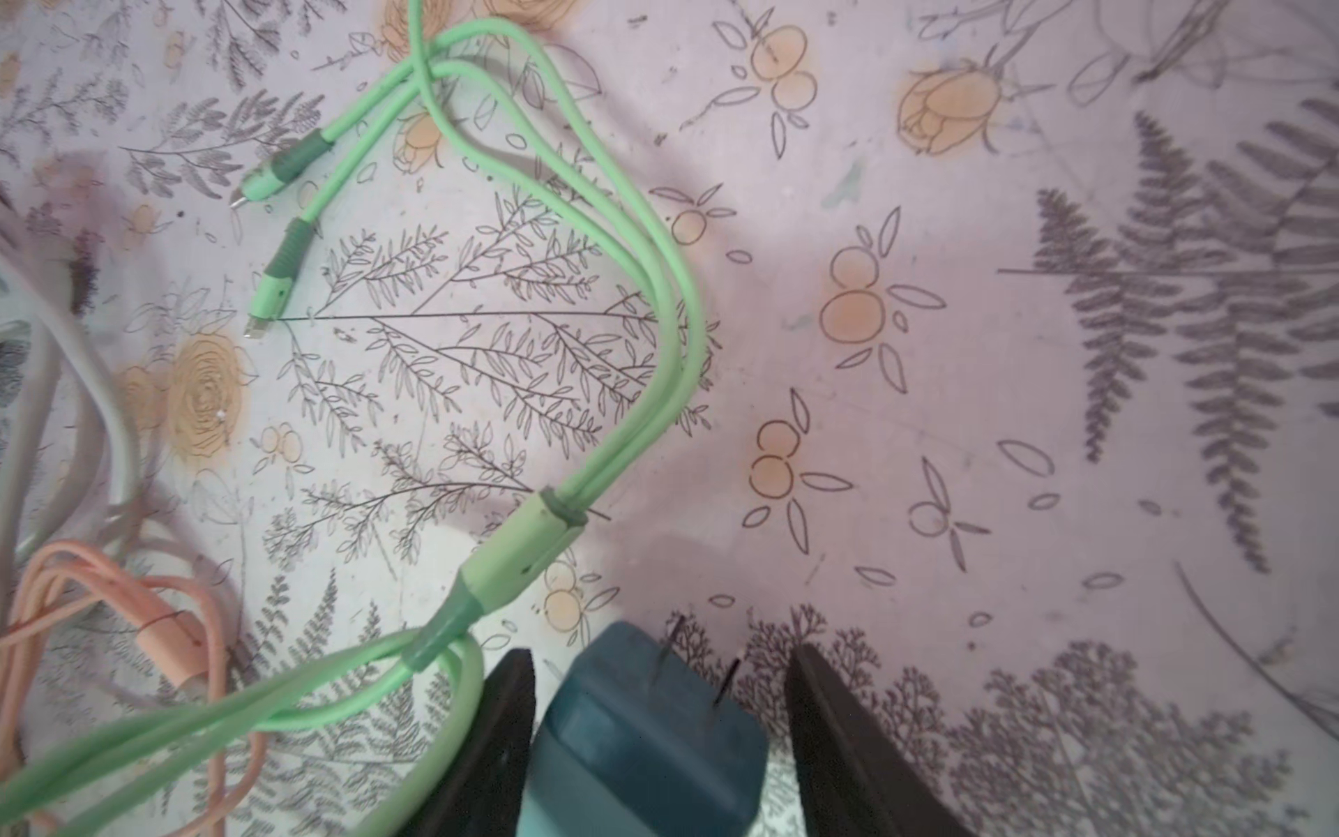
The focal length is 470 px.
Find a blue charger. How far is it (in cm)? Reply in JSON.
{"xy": [648, 754], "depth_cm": 8.4}
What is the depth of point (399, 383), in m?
0.139
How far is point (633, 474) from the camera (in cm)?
11.4
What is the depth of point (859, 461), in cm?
9.9
